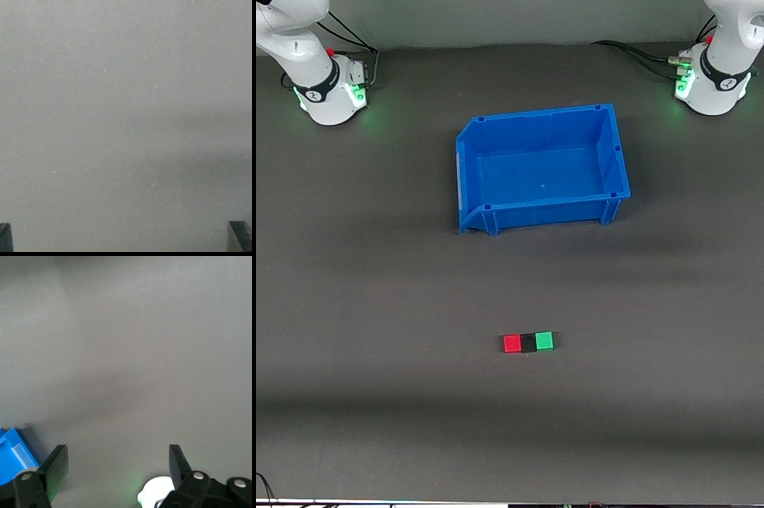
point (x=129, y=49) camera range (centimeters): 54.5
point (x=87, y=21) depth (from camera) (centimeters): 53.7
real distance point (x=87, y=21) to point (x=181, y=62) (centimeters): 15.0
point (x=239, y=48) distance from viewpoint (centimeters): 53.7
